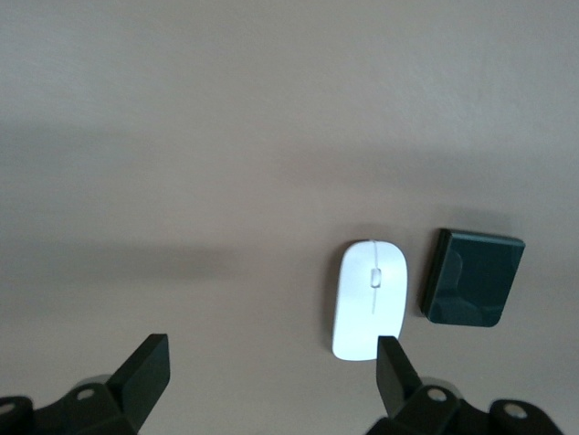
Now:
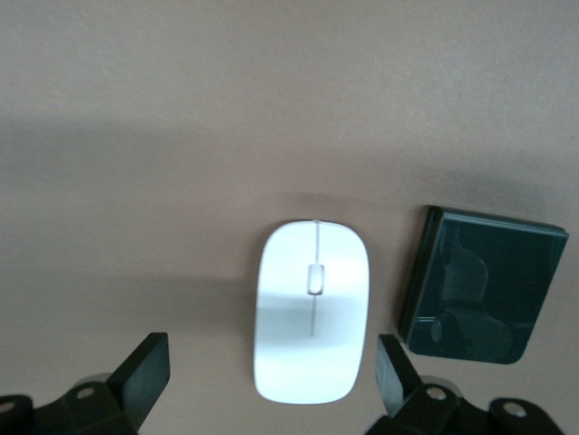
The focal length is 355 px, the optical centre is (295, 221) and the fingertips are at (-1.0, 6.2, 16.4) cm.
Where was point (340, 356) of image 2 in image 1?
[389, 325]
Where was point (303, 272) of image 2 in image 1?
[368, 273]
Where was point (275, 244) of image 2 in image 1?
[349, 258]
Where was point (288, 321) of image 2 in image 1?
[358, 304]
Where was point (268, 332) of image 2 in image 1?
[345, 312]
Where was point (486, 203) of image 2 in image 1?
[475, 226]
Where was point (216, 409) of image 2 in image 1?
[302, 368]
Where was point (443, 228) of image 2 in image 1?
[451, 243]
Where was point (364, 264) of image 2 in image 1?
[404, 268]
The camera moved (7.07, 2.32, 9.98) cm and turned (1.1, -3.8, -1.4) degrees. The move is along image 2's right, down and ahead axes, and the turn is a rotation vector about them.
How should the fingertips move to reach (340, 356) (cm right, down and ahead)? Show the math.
Match in image 1: (389, 325)
Lens distortion: small
Without the rotation = (389, 325) rotated by (-1.1, 3.8, 1.4) degrees = (413, 337)
Parallax in x = 413 - 340 = 73 px
Pixels from centre = 413 - 295 = 118 px
Depth = (focal length * move right - pixels from centre * move ahead) / parallax = (355 * 7.07 - 118 * 9.98) / 73 = (2509.85 - 1177.64) / 73 = 1332.21 / 73 = 18.2 cm
Right of the camera = (x - centre x) * depth / focal length = (340 - 295) * 18.2 / 355 = 2.3 cm
Down from the camera = (y - centre y) * depth / focal length = (356 - 221) * 18.2 / 355 = 6.9 cm
From the fingertips = (right, down, depth) - fingertips = (2.3, 6.9, 18.2) - (-1.0, 6.2, 16.4) = (3.3, 0.7, 1.8) cm
Would the fingertips close on that exact spot? no
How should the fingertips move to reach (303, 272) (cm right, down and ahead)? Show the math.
Match in image 1: (368, 273)
Lens distortion: small
Without the rotation = (368, 273) rotated by (-1.1, 3.8, 1.4) degrees = (392, 283)
Parallax in x = 392 - 303 = 89 px
Pixels from centre = 392 - 295 = 97 px
Depth = (focal length * move right - pixels from centre * move ahead) / parallax = (355 * 7.07 - 97 * 9.98) / 89 = (2509.85 - 968.06) / 89 = 1541.79 / 89 = 17.3 cm
Right of the camera = (x - centre x) * depth / focal length = (303 - 295) * 17.3 / 355 = 0.4 cm
Down from the camera = (y - centre y) * depth / focal length = (272 - 221) * 17.3 / 355 = 2.5 cm
From the fingertips = (right, down, depth) - fingertips = (0.4, 2.5, 17.3) - (-1.0, 6.2, 16.4) = (1.4, -3.7, 0.9) cm
Would the fingertips close on that exact spot? no
